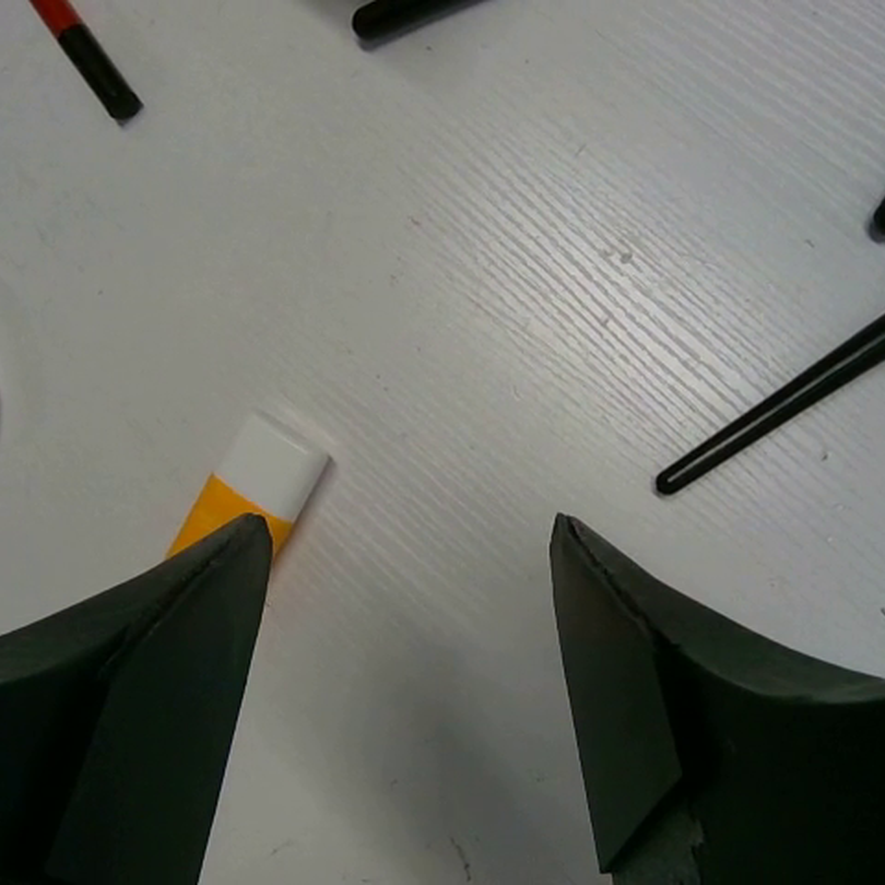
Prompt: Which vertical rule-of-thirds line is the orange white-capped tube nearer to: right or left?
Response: left

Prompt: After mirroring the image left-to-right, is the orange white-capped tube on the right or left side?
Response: right

